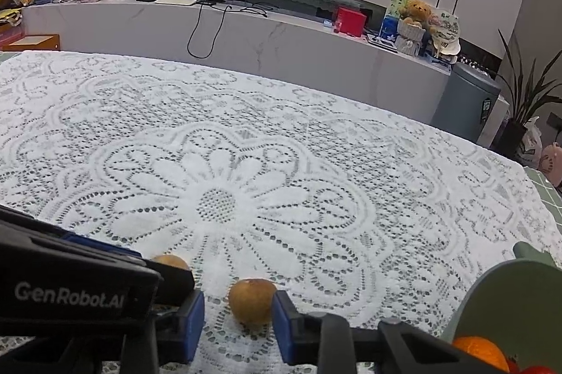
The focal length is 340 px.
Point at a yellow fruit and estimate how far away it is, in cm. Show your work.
Location: (250, 296)
Endpoints: (252, 279), (252, 323)
Apparent size = 323 - 279 = 44 px
Actual size ≈ 2.4 cm
Depth = focal length × actual size / apparent size = 340 × 2.4 / 44 = 18.5 cm
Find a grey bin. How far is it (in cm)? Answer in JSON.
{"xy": [468, 98], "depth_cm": 116.3}
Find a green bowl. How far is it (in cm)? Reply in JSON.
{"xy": [527, 306], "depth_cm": 13.9}
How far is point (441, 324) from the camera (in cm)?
19.6
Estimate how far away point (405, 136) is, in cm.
39.8
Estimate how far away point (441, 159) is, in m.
0.373
